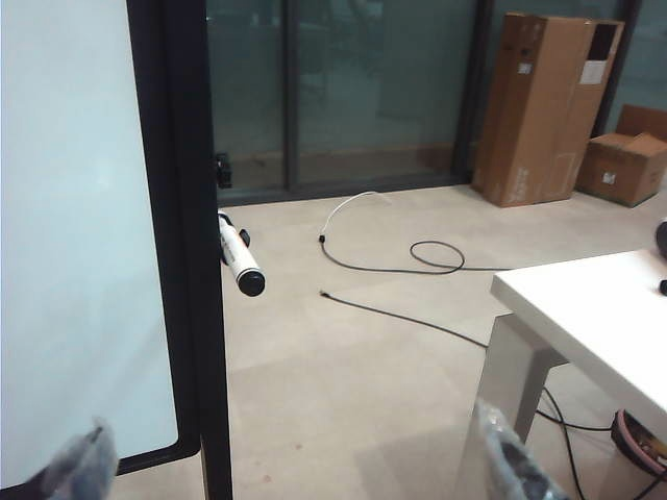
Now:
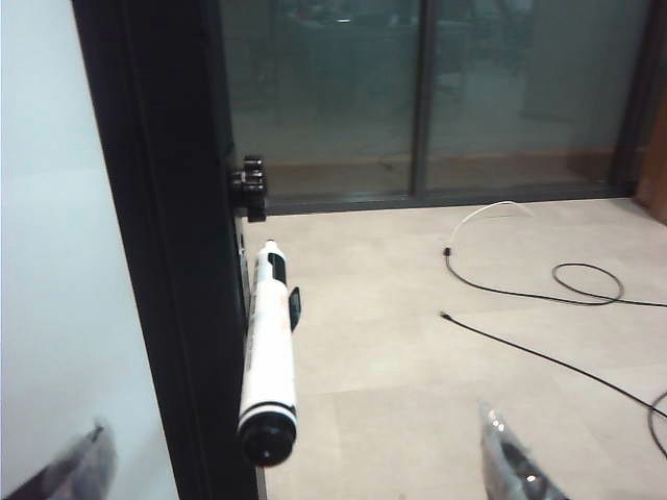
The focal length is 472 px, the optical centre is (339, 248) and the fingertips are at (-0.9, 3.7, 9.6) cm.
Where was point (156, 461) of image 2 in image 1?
[155, 351]
